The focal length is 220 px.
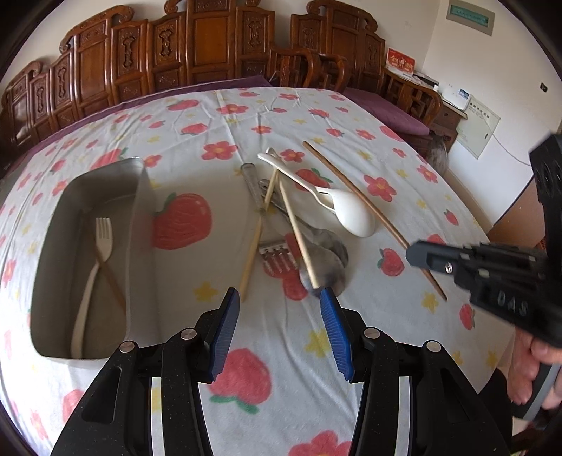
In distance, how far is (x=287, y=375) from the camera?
0.142 meters

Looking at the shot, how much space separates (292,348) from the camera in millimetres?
155

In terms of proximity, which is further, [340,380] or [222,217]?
[222,217]

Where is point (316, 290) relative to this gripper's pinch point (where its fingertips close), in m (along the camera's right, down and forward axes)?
(0.031, 0.010, 0.049)

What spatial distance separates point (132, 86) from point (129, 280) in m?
1.273

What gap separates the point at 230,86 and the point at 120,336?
3.515 feet

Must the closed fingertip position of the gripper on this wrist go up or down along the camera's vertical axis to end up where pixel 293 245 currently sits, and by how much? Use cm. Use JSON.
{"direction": "up", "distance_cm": 2.9}

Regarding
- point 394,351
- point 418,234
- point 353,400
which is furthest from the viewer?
point 418,234

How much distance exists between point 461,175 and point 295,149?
172.1cm

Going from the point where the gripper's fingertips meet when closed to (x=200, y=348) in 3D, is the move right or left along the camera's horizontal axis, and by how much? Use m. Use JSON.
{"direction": "left", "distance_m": 0.032}

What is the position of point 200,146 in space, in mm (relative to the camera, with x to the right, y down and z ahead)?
(-125, -145, 300)

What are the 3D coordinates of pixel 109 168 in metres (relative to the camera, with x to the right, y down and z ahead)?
(-0.202, -0.083, 0.185)

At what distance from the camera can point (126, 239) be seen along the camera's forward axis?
7.49 inches

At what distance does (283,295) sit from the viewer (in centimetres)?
18.1

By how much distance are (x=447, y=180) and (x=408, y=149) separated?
4.816ft

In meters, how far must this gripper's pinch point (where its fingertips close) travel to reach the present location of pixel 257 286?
0.056

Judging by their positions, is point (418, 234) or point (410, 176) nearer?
point (418, 234)

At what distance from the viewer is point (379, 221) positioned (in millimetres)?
248

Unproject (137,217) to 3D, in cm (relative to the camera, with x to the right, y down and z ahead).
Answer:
(-12.1, -1.8, 15.3)

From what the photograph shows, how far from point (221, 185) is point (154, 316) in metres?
0.170

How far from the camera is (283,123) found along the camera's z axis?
0.371 metres

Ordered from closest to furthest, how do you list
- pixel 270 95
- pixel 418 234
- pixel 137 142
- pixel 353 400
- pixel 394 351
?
pixel 394 351 < pixel 353 400 < pixel 418 234 < pixel 137 142 < pixel 270 95

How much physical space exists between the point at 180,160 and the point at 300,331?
27.2 centimetres

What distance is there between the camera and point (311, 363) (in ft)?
0.489

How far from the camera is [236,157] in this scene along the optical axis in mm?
289

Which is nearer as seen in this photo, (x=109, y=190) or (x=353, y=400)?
(x=353, y=400)

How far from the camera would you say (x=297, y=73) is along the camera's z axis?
2.215 ft
